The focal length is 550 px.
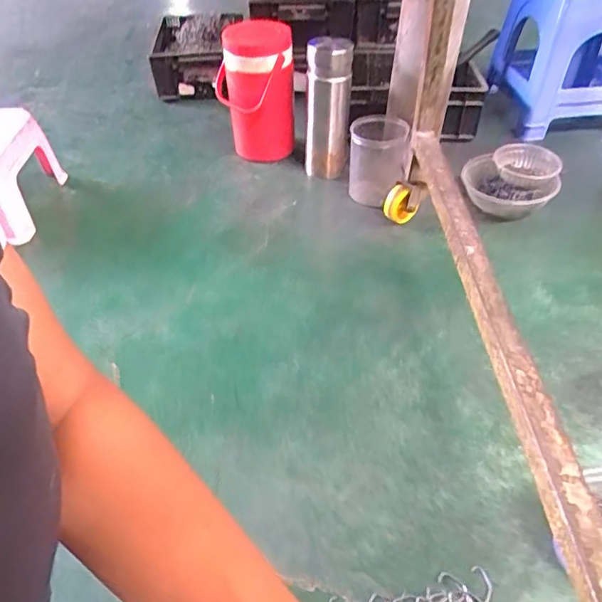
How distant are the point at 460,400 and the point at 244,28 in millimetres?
781

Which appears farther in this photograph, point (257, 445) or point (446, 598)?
point (257, 445)

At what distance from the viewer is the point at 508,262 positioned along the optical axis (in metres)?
1.077

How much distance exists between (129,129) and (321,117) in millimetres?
512

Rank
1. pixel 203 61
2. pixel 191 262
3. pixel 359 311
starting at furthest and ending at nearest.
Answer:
pixel 203 61, pixel 191 262, pixel 359 311

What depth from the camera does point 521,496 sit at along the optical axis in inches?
24.25

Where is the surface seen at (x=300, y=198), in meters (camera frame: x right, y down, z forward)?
(-0.001, -0.197, 1.061)

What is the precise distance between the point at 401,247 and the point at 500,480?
0.450 metres

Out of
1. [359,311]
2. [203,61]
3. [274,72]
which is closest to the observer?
[359,311]

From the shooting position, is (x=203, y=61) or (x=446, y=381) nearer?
(x=446, y=381)

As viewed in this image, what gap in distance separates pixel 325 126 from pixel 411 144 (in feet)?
0.661

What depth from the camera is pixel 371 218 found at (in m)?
1.022

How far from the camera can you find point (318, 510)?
1.991ft

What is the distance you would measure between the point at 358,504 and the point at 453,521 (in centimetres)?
10.3

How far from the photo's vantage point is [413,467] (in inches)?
25.47

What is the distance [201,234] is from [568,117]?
0.879m

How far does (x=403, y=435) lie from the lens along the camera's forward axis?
685mm

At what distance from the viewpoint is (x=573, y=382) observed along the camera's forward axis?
29.44 inches

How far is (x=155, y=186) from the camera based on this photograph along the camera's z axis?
3.749ft

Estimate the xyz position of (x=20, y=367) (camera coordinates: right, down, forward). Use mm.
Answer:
(-81, 19, 161)

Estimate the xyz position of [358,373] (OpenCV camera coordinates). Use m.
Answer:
(0.079, 0.098, 0.754)

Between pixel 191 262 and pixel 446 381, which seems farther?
pixel 191 262

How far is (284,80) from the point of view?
1.096 m
